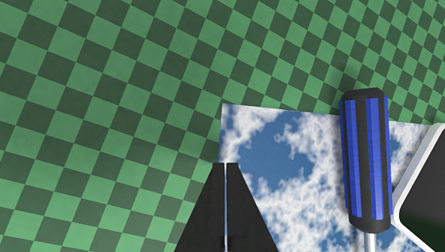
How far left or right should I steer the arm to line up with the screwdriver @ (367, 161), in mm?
Right by 72 mm
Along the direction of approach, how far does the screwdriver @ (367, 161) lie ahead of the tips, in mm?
14 mm
